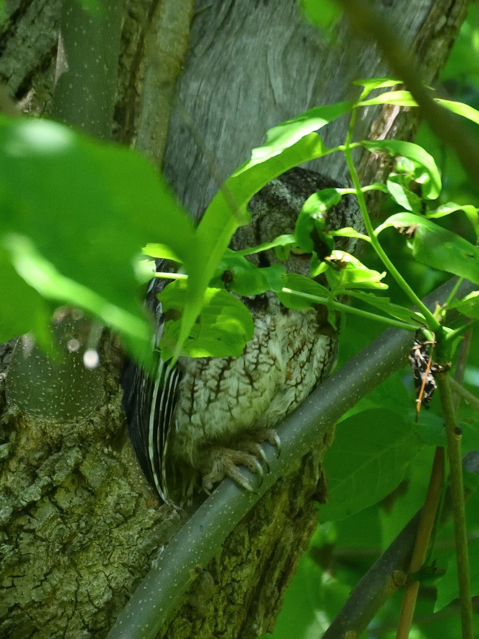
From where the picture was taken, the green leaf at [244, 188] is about fifty-two centimetres away.
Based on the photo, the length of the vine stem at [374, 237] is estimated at thirteen centimetres.
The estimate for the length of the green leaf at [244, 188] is fourteen centimetres.
